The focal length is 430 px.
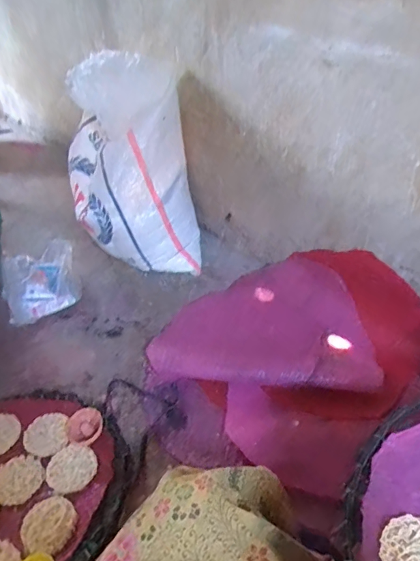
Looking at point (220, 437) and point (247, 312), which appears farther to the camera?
point (247, 312)

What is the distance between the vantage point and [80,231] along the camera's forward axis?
1.278m

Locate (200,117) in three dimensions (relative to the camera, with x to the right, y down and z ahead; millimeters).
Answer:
(-23, -384, 1011)

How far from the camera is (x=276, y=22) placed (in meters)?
0.725

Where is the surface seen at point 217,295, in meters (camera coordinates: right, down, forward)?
(0.017, 0.034, 0.996)

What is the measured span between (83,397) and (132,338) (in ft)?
0.523

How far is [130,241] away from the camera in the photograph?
100.8cm

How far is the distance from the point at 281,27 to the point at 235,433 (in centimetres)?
69.1

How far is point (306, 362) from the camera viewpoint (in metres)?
0.779

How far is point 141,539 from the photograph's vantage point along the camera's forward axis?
0.427 meters

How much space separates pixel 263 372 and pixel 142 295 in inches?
14.26

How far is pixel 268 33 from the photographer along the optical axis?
29.21 inches

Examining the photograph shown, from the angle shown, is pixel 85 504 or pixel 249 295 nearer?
pixel 85 504

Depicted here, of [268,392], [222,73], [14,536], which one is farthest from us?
[222,73]

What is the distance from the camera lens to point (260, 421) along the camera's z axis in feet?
2.384

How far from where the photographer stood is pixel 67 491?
0.665 metres

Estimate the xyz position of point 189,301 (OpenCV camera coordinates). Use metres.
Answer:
(-0.048, 0.050, 0.991)

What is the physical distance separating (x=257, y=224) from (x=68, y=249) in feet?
1.537

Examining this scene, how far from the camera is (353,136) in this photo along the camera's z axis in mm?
720

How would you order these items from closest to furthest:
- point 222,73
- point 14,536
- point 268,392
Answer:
point 14,536 → point 268,392 → point 222,73

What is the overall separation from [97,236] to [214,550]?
0.757 metres

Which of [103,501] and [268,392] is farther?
[268,392]

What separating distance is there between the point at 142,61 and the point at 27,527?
894mm
